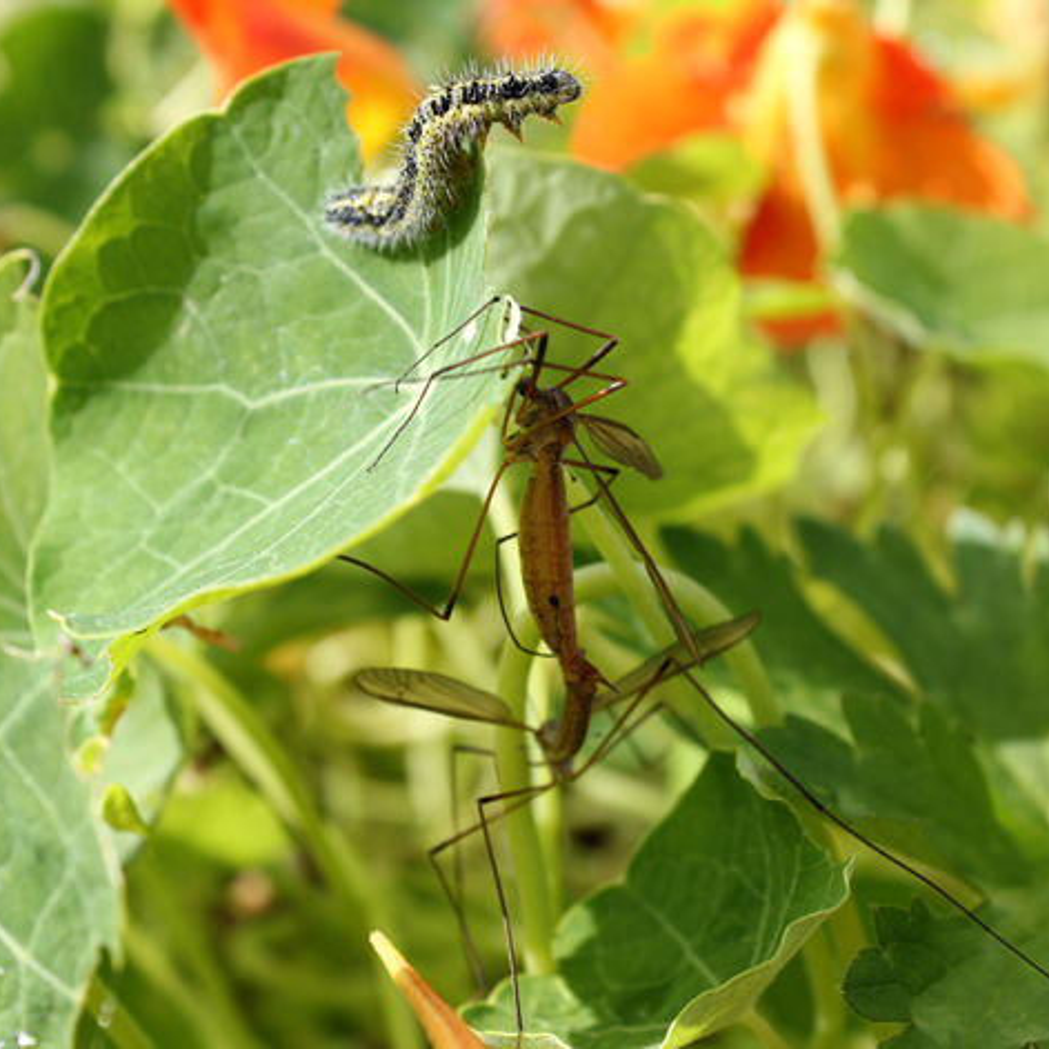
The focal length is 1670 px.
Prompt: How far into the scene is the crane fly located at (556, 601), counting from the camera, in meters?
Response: 0.126 m

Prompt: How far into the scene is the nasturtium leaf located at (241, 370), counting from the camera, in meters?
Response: 0.136 m

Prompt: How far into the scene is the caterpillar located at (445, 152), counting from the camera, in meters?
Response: 0.123 m

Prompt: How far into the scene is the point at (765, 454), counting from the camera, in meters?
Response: 0.176 m

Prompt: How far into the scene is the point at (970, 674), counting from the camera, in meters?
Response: 0.162 m

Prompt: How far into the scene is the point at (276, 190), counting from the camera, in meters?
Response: 0.139 m

